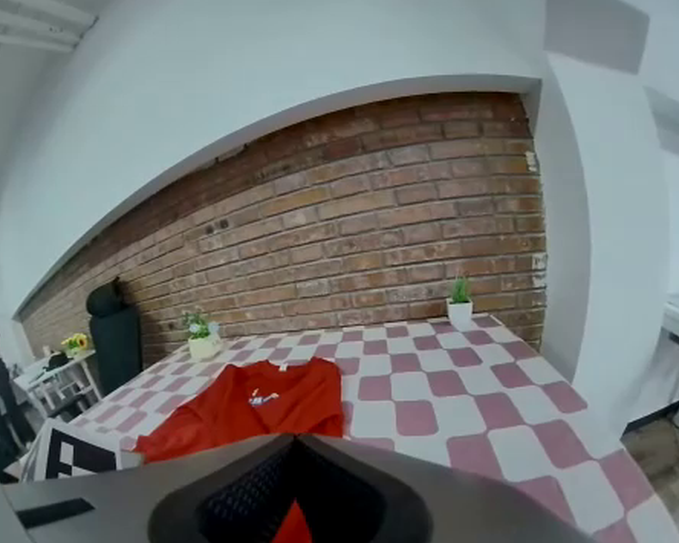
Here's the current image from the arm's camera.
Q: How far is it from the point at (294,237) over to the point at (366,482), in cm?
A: Estimated: 75.1 cm.
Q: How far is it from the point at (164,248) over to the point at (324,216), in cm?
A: Estimated: 71.2 cm.
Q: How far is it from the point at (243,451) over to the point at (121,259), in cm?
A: Estimated: 135.9 cm.
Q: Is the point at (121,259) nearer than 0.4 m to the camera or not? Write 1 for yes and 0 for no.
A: 0
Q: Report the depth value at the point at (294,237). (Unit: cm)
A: Maybe 76.7 cm.
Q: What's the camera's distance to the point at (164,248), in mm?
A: I'd estimate 846 mm.
